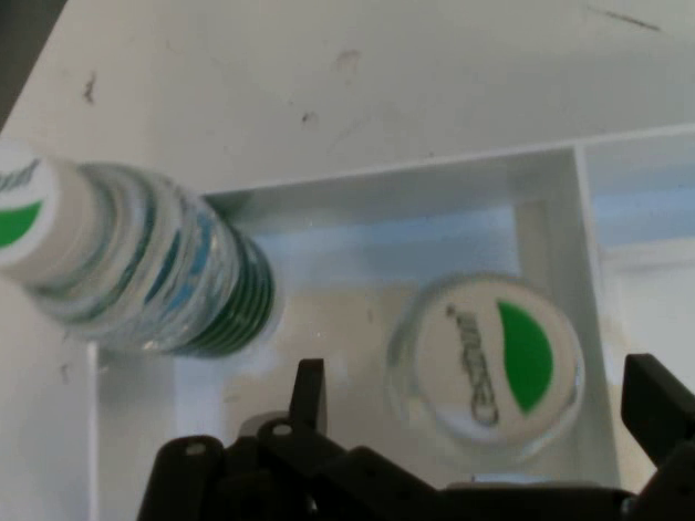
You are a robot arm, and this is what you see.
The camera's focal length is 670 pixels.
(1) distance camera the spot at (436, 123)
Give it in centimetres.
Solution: About 34.3cm
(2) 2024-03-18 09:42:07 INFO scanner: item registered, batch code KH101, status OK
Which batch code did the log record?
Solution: KH101
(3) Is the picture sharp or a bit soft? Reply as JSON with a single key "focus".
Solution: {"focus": "a bit soft"}
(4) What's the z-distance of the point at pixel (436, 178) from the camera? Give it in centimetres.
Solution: About 27.4cm
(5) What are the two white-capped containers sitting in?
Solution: A shallow white tray
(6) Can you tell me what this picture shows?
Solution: Two clear containers with white caps marked by green leaf shapes stand in a white compartmented tray, with black gripper parts at the bottom edge.
